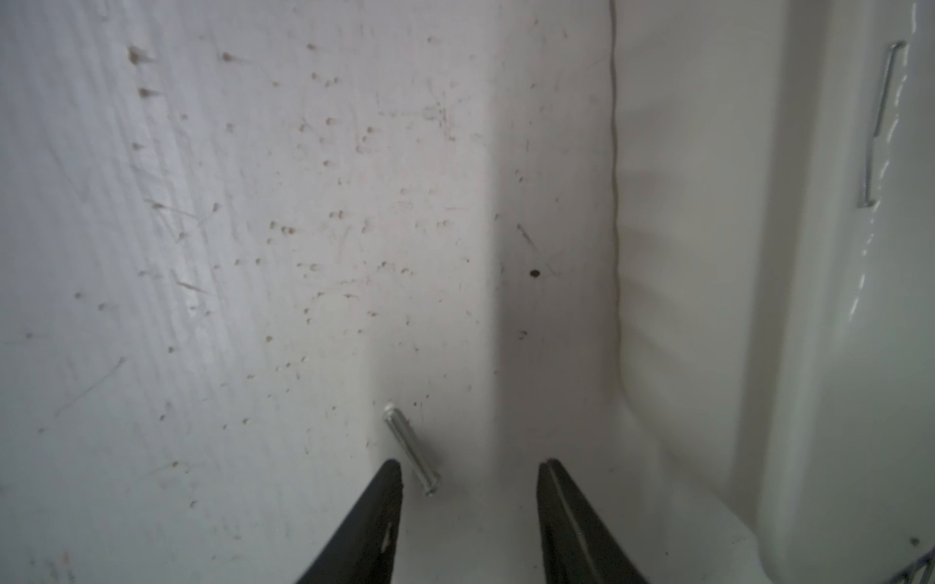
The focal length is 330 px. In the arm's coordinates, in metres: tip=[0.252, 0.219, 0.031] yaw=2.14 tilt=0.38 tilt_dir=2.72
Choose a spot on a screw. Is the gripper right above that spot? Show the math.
Screw: pixel (394, 418)
Where the gripper would land: (449, 425)
Offset right in the picture: about -0.019 m
Offset up in the picture: about 0.006 m
Picture right, in the arm's axes = (cos(yaw), sin(yaw)) = (cos(2.14), sin(2.14)) = (-0.539, 0.842)
Picture up, in the arm's axes = (-sin(yaw), cos(yaw)) = (-0.842, -0.539)
Move = offset right * picture right + offset up * picture up = -0.019 * (-0.539, 0.842) + 0.006 * (-0.842, -0.539) = (0.005, -0.019) m
Goal = tip + move = (0.252, 0.219) + (0.005, -0.019) = (0.257, 0.200) m
Length of the move = sqrt(0.005^2 + (-0.019)^2) = 0.01965 m
Lined up (within 0.02 m)? 0.01965 < 0.02, so yes
